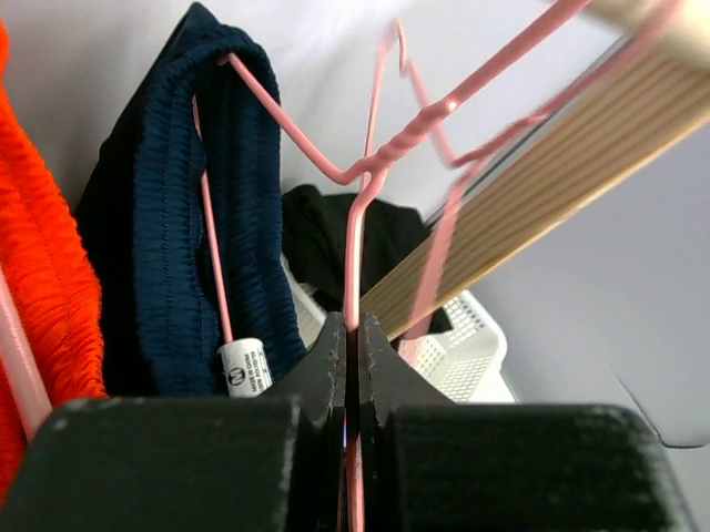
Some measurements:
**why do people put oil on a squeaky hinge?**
oil cuts down the friction between the moving parts, so the squeak stops.

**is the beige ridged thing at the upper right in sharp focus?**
no, it's blurry up close

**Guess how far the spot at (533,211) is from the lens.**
The spot at (533,211) sits 262 millimeters from the camera.

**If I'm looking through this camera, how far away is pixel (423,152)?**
Pixel (423,152) is at a depth of 672 millimeters.

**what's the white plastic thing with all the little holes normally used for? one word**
storage

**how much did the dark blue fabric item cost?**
can't tell from a photo

